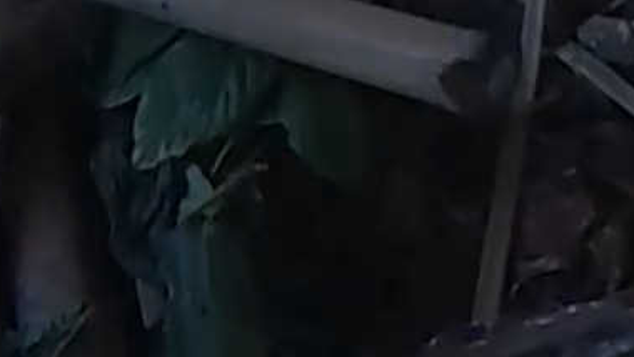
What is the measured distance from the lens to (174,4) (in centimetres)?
79.5

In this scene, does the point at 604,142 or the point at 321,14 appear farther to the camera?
the point at 604,142

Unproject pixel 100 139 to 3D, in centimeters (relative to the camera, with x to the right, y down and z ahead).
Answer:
(-16.8, -3.0, 81.9)

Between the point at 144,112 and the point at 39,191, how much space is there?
0.100 meters

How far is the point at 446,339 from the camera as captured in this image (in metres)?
0.801

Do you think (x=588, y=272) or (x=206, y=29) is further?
(x=588, y=272)

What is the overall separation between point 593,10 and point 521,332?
432 mm

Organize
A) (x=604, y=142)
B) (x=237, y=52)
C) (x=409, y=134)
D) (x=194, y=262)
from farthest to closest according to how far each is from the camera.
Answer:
1. (x=604, y=142)
2. (x=409, y=134)
3. (x=237, y=52)
4. (x=194, y=262)

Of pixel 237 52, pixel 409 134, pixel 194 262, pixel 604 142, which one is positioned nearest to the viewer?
pixel 194 262

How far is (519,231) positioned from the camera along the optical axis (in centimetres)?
97.6

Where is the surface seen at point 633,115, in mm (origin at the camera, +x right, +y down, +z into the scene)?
(308, -61, 1040)

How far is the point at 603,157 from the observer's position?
40.11 inches

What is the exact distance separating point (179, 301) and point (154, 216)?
0.081m

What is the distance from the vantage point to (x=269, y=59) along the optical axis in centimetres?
79.2

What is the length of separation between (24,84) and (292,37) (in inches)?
10.19

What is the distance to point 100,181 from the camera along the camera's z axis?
0.791m

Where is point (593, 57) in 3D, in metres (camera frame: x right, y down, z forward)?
(0.281, -0.123, 1.085)

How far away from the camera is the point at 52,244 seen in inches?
30.90

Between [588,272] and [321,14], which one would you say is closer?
[321,14]

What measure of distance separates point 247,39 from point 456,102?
0.178 meters

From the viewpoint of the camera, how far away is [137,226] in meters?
0.756

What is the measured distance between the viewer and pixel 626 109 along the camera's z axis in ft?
3.445

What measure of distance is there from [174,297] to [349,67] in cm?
19.3
